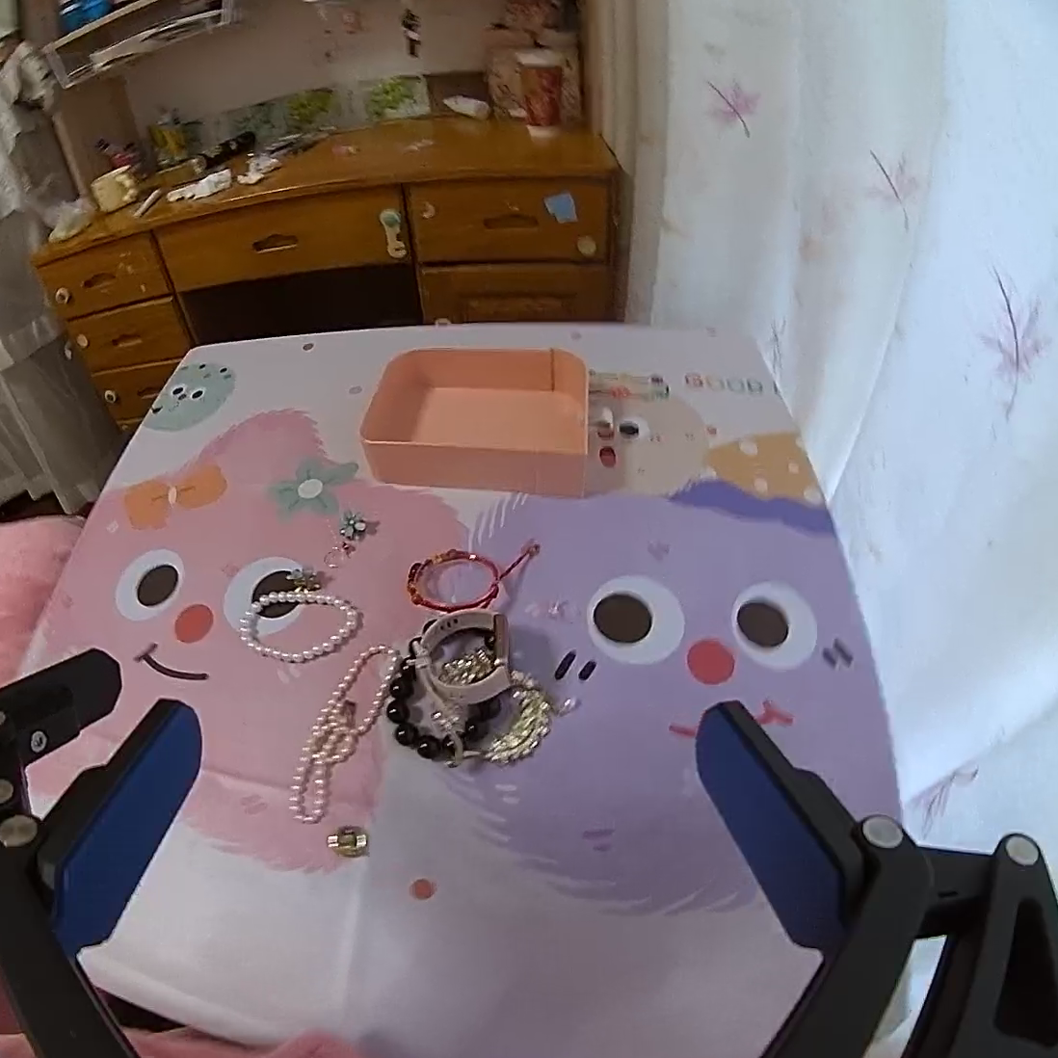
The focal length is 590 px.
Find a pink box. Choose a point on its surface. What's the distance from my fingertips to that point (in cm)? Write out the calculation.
Where the fingertips would meet: pixel (454, 695), depth ≈ 12.9 cm
Pink box: pixel (476, 419), depth ≈ 51.1 cm
Ahead = object depth − fingertip depth = 51.1 − 12.9 = 38.2 cm
Right of the fingertips ≈ 2.3 cm
Down from the fingertips ≈ -13.6 cm
Distance = √(ahead² + right² + down²) = √(38.2² + 2.3² + (-13.6)²) = 40.6 cm
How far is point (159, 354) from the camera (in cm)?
113.8
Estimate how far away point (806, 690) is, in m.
0.326
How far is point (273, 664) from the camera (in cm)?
38.5
